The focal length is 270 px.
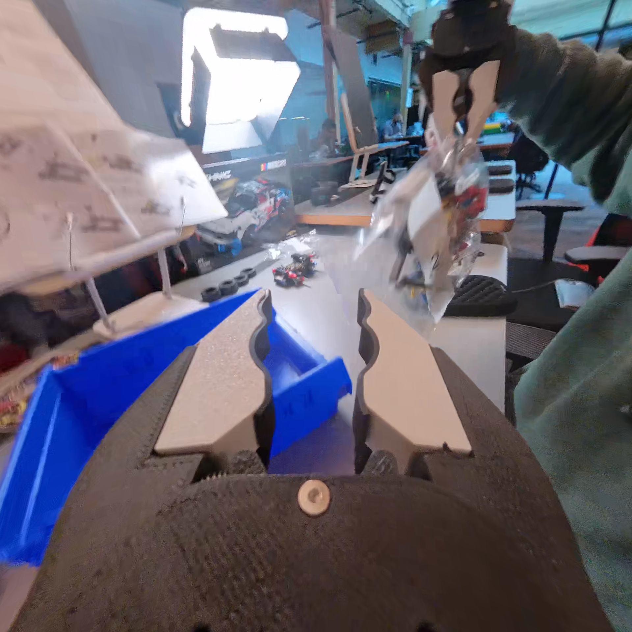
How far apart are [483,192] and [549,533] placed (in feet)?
1.03

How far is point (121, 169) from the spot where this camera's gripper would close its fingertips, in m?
0.55

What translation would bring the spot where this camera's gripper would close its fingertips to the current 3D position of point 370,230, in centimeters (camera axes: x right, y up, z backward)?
(5.1, 6.6, -9.6)

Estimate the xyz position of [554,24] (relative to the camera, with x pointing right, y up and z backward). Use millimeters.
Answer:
(3671, 4498, -4087)

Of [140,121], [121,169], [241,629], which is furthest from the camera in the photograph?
[140,121]

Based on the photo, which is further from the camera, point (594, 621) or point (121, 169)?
point (121, 169)

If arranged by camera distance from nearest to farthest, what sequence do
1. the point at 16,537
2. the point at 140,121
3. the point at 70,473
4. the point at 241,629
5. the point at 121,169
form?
the point at 241,629 < the point at 16,537 < the point at 70,473 < the point at 121,169 < the point at 140,121

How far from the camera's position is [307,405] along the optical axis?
280mm

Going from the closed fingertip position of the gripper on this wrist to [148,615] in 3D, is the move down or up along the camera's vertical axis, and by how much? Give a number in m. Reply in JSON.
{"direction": "down", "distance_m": 0.057}

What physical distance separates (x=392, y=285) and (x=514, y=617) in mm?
231

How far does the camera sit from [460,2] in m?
0.28

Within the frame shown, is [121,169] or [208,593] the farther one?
[121,169]

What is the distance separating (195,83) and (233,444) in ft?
2.48

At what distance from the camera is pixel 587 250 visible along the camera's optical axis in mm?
667

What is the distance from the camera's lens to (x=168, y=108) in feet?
12.74

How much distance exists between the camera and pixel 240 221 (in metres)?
0.78

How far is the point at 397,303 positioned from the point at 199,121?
678mm

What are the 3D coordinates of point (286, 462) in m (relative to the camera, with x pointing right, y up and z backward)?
(-0.032, -0.161, -0.290)

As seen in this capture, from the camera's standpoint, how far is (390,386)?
0.08 m

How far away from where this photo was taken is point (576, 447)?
223 millimetres

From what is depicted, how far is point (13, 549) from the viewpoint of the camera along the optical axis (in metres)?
0.17

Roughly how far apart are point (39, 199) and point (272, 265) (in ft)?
1.53

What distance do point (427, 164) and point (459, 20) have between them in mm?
177

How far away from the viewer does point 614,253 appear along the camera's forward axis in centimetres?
62.1

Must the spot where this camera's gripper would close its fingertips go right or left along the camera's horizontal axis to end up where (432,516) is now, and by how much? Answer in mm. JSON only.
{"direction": "right", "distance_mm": 21}

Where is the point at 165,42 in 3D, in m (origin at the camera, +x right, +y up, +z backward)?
(-2.218, 4.013, -3.897)

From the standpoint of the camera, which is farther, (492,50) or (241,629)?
(492,50)
